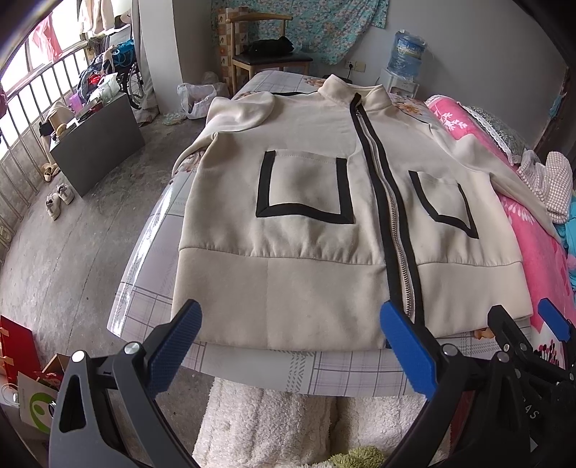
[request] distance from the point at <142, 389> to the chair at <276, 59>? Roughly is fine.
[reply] around 1.32 m
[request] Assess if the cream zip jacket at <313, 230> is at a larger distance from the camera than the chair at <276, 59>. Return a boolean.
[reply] false
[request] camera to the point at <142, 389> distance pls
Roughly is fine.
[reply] around 0.04 m
